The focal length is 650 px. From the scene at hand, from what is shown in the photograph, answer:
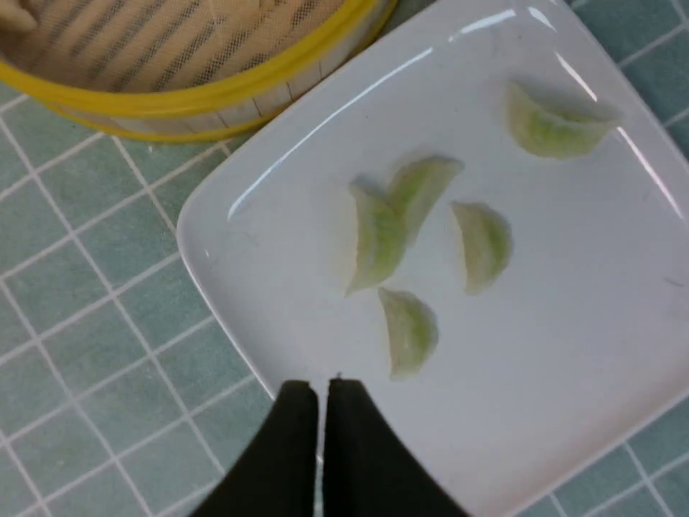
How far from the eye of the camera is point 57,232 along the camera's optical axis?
0.344m

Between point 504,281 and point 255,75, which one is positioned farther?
point 504,281

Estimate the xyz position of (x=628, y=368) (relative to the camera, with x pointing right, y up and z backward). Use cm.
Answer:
(14.6, -5.7, -34.4)

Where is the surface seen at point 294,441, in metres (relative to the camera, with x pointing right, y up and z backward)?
(-0.007, -0.026, -0.090)

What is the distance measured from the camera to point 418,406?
340mm

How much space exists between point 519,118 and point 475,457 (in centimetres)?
17.5

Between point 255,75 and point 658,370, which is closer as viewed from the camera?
point 255,75

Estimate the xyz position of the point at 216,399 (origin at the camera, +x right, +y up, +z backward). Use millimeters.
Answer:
(-69, -76, -344)

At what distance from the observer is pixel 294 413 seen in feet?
0.323

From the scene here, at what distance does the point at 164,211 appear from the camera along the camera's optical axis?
0.344 metres

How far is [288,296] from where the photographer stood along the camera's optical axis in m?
0.338

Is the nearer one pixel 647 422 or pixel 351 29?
pixel 351 29

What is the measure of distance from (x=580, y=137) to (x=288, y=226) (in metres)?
0.155

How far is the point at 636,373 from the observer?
344 millimetres

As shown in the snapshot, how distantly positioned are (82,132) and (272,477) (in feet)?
1.014

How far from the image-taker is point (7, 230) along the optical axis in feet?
1.126

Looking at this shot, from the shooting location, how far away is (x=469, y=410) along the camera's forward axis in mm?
341

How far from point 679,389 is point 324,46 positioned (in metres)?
0.243

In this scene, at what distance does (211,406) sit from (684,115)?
291mm

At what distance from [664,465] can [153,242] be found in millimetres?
294

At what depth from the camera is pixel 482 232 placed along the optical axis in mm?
338
